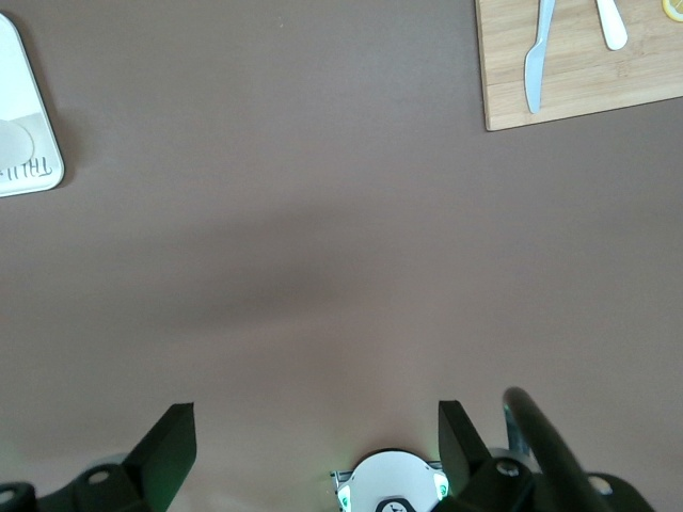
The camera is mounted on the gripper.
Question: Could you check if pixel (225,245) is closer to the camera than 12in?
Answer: No.

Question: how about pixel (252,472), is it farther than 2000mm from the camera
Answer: No.

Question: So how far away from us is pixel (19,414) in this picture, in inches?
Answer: Roughly 26in.

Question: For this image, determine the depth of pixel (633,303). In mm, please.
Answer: 606mm.

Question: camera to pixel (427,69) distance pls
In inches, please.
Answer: Roughly 20in.

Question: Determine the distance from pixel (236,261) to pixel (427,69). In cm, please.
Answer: That's roughly 36cm.

